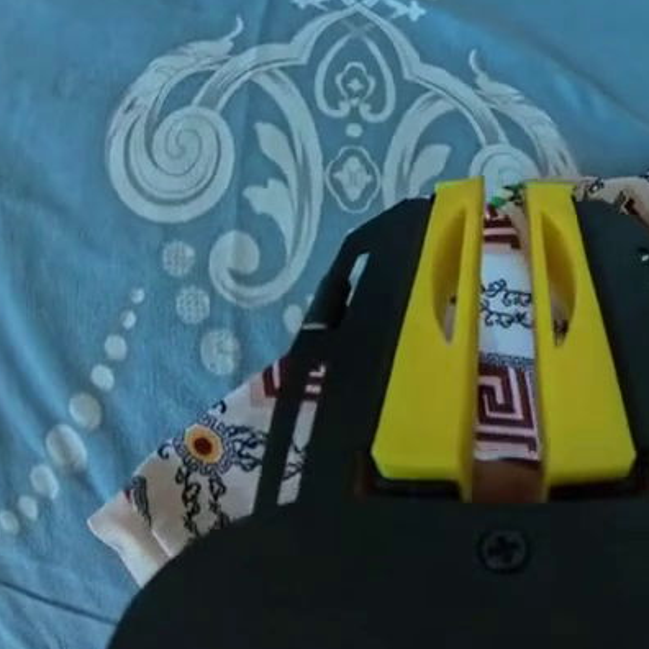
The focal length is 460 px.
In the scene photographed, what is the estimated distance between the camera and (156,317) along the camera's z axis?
26.5 centimetres

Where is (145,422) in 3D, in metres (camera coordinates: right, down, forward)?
(-0.100, 0.056, 0.257)

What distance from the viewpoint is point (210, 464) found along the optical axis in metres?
0.25

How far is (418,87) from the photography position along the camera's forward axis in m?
0.29

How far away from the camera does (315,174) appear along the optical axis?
277 mm

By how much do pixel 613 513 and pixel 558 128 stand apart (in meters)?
0.31

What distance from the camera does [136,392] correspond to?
259 millimetres

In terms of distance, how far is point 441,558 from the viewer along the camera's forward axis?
0.06 m

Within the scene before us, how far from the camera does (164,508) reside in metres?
0.24

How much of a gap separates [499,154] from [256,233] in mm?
167

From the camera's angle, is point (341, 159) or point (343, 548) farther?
point (341, 159)

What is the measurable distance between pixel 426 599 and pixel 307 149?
268mm

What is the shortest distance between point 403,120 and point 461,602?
288 millimetres

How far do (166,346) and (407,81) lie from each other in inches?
9.03

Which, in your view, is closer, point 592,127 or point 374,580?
point 374,580

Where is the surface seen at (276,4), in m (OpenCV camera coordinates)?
(-0.053, -0.227, 0.295)

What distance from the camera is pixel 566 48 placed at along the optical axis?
291 millimetres

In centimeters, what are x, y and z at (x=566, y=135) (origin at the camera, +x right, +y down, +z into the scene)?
(17.0, -13.5, 27.9)

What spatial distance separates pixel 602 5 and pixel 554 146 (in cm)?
18.9

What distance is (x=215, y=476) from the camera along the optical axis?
0.824ft
